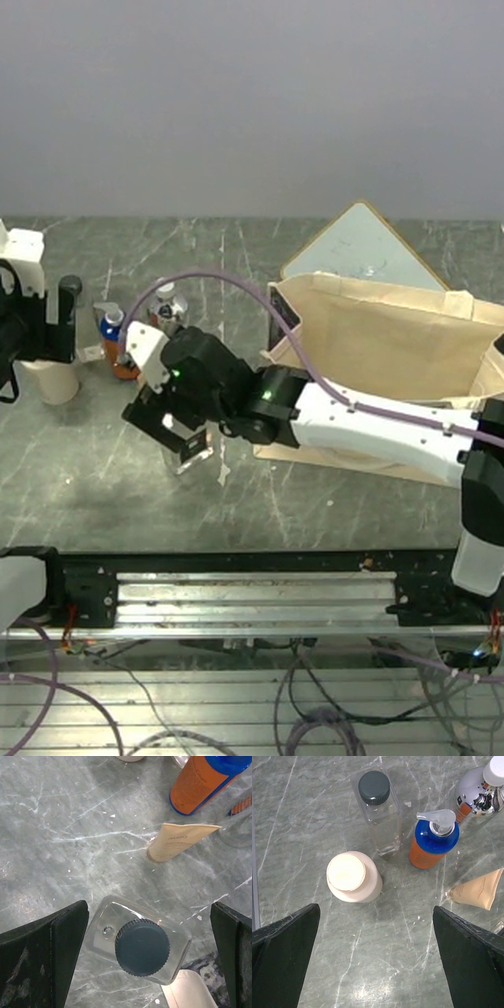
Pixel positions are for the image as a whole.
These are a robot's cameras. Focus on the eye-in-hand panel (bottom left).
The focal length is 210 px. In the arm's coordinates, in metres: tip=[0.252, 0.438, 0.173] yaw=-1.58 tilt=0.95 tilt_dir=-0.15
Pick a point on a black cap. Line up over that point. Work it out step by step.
Black cap: pixel (142, 947)
Where the gripper would land: (134, 897)
Offset right in the image ≈ -0.011 m, after correcting for the viewing angle (in raw pixels, the point is right of the landing spot)
Offset up in the image ≈ -0.025 m
Image right, in the arm's axes = (cos(yaw), sin(yaw)) = (cos(-1.58), sin(-1.58)) = (-0.009, -1.000)
Image up, in the arm's axes = (-sin(yaw), cos(yaw)) = (1.000, -0.009)
Move = offset right × image right + offset up × image up = -0.011 × (-0.009, -1.000) + (-0.025) × (1.000, -0.009) = (-0.025, 0.011) m
New position = tip + move = (0.252, 0.438) + (-0.025, 0.011) = (0.227, 0.449) m
Length of the move = √((-0.025)² + 0.011²) = 0.027 m
Lined up already (within 0.02 m)? 0.027 ≥ 0.02, so no
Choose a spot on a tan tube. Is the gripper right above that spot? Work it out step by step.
Tan tube: pixel (179, 842)
Where the gripper would land: (134, 897)
Offset right in the image ≈ 0.037 m
Offset up in the image ≈ 0.059 m
Image right, in the arm's axes = (cos(yaw), sin(yaw)) = (cos(-1.58), sin(-1.58)) = (-0.009, -1.000)
Image up, in the arm's axes = (-sin(yaw), cos(yaw)) = (1.000, -0.009)
Move = offset right × image right + offset up × image up = 0.037 × (-0.009, -1.000) + 0.059 × (1.000, -0.009) = (0.059, -0.038) m
New position = tip + move = (0.252, 0.438) + (0.059, -0.038) = (0.311, 0.400) m
Length of the move = √(0.059² + (-0.038)²) = 0.070 m
Lined up (within 0.02 m)? 0.070 ≥ 0.02, so no
